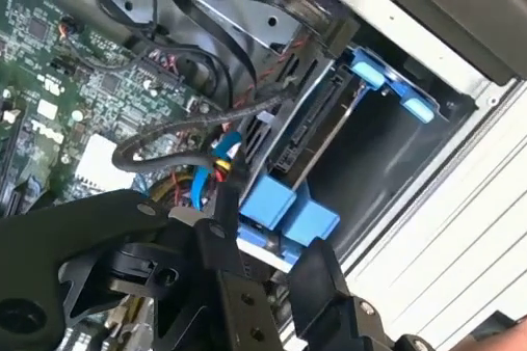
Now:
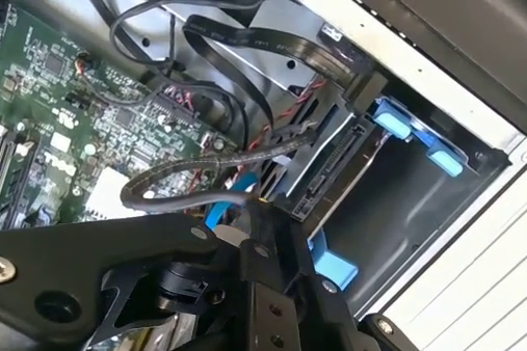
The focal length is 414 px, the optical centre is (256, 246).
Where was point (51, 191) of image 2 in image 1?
[40, 160]
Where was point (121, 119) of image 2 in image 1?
[106, 85]
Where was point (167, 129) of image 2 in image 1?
[153, 94]
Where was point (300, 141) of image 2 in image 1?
[283, 96]
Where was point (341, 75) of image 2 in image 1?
[317, 21]
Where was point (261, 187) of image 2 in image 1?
[247, 145]
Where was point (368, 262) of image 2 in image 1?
[349, 213]
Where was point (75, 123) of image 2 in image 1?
[61, 89]
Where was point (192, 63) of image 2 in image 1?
[176, 27]
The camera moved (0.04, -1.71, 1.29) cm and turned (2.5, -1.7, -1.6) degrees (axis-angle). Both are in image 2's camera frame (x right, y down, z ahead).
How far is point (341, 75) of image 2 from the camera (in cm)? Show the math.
In image 1: (317, 21)
Lens distortion: small
With the camera's turn undone = (317, 21) rotated by (-2.5, 1.7, 1.6) degrees = (334, 45)
Disparity in y = 45 - 75 = -30 px
Pixels from centre = 45 - 246 = -201 px
Depth = (focal length · move down - pixels from centre · move ahead) / disparity = (414 · (-1.71) - (-201) · 1.29) / (-30) = (-707.94 - (-259.29)) / (-30) = -448.65 / (-30) = 15.0 cm
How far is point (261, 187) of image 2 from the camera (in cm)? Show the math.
In image 1: (247, 145)
Lens distortion: small
With the camera's turn undone = (247, 145) rotated by (-2.5, 1.7, 1.6) degrees = (262, 164)
Disparity in y = 164 - 187 = -23 px
Pixels from centre = 164 - 246 = -82 px
Depth = (focal length · move down - pixels from centre · move ahead) / disparity = (414 · (-1.71) - (-82) · 1.29) / (-23) = (-707.94 - (-105.78)) / (-23) = -602.16 / (-23) = 26.2 cm
